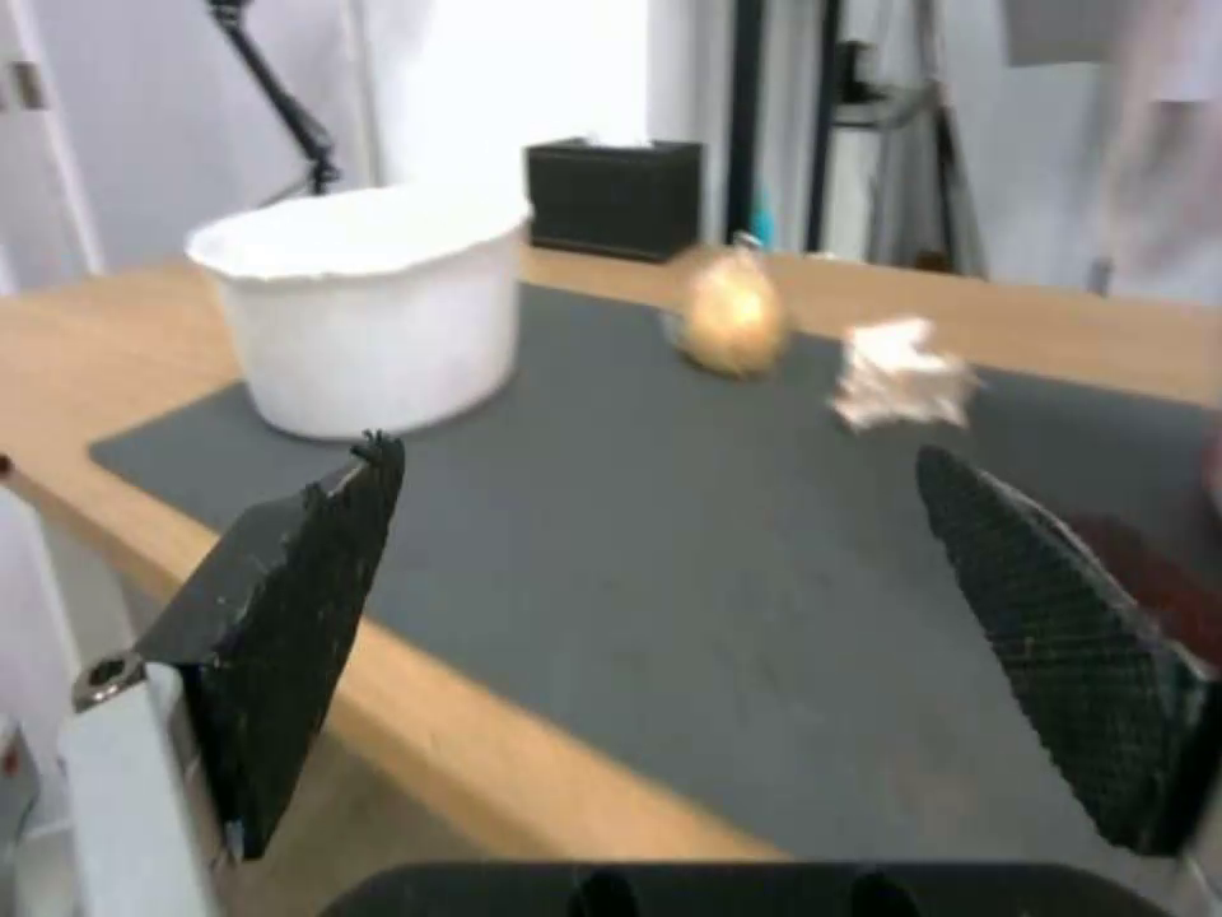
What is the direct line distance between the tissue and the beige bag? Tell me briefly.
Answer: Best guess: 119 mm.
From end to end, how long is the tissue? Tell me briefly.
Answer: around 91 mm
